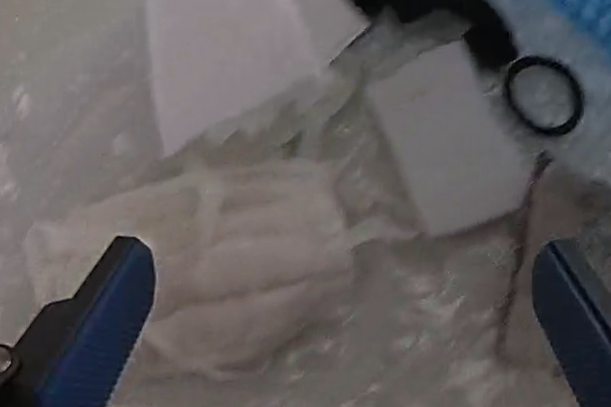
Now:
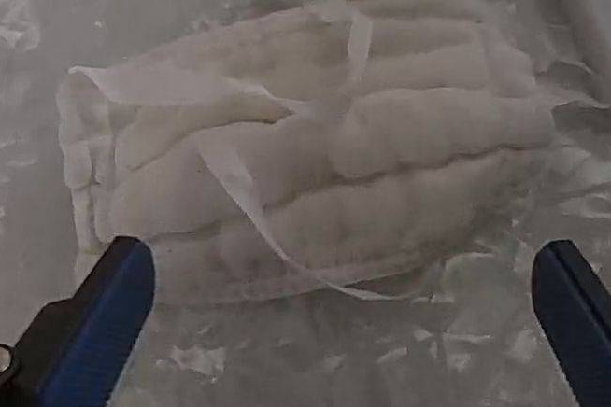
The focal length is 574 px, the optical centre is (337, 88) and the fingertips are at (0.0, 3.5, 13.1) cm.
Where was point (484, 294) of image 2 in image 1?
[317, 375]
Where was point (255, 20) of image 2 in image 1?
[152, 185]
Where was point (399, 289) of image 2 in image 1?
[252, 371]
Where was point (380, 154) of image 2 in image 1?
[223, 284]
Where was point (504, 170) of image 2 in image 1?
[314, 293]
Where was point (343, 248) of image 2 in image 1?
[207, 344]
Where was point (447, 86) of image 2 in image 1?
[272, 234]
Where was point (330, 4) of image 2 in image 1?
[199, 173]
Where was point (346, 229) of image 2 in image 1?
[207, 331]
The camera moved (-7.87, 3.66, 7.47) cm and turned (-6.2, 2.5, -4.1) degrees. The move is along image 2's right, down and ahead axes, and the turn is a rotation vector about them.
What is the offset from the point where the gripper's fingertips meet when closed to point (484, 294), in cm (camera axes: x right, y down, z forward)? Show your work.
Same point in image 1: (317, 375)
Lens distortion: too large to triangulate
Depth by eye ≈ 18.0 cm
Right of the camera ≈ 4.9 cm
Down from the camera ≈ 7.0 cm
From the fingertips = (right, down, depth) − fingertips = (4.9, 7.0, 18.0) − (0.0, 3.5, 13.1) = (4.9, 3.5, 4.9) cm
Between the fingers? no
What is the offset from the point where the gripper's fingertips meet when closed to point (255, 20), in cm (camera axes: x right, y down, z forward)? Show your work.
Same point in image 1: (152, 185)
Lens distortion: too large to triangulate
Depth by eye ≈ 20.1 cm
Right of the camera = (x − centre x) × depth ÷ focal length = (255 − 337) × 20.1 ÷ 574 = -2.9 cm
Down from the camera = (y − centre y) × depth ÷ focal length = (20 − 88) × 20.1 ÷ 574 = -2.4 cm
From the fingertips = (right, down, depth) − fingertips = (-2.9, -2.4, 20.1) − (0.0, 3.5, 13.1) = (-2.9, -5.9, 7.0) cm
Between the fingers? no
